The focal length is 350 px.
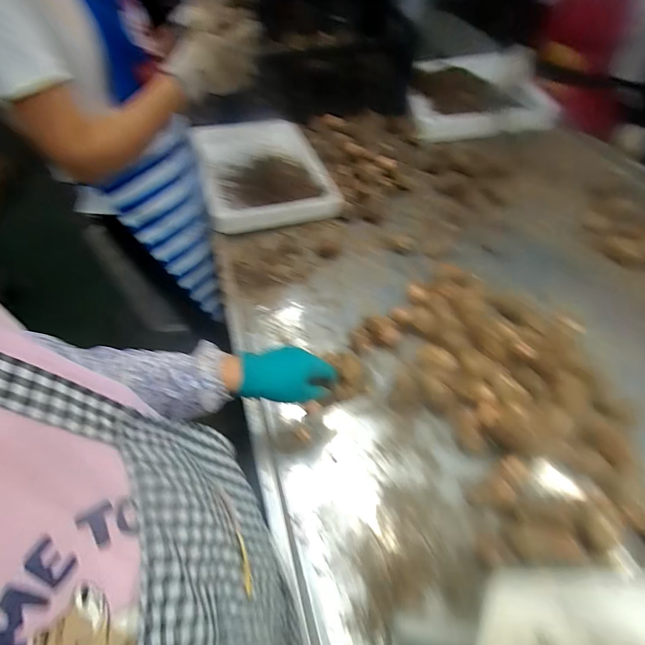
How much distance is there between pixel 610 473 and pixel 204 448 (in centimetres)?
53.3

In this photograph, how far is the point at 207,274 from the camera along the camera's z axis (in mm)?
873

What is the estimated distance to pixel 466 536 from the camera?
462 mm

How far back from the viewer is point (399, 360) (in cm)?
60.7

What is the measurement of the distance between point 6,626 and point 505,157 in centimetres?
130.8

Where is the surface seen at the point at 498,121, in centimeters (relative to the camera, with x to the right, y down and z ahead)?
(56.6, -64.7, 112.5)

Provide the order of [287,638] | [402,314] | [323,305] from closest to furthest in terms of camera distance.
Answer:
[287,638] → [402,314] → [323,305]

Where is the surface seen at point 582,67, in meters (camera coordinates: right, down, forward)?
(0.867, -0.848, 1.167)

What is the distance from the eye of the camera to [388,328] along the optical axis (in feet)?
2.062

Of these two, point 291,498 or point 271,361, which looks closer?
point 271,361

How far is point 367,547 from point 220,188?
0.888 m

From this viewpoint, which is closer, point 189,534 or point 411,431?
point 189,534

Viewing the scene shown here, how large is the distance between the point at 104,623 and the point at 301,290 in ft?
2.035

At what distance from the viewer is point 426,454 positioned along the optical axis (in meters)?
0.524

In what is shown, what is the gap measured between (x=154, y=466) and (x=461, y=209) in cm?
89.2

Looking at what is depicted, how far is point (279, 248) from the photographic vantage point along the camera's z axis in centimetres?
83.4

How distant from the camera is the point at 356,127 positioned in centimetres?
117.9

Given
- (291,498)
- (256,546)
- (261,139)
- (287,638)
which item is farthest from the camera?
(261,139)

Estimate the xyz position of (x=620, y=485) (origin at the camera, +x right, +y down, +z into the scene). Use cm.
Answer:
(39.8, 21.7, 46.8)

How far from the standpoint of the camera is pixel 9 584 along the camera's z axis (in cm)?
14.3

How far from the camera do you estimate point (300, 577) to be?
1.445ft

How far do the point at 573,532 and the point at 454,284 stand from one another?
0.426m

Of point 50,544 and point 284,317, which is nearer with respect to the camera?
point 50,544
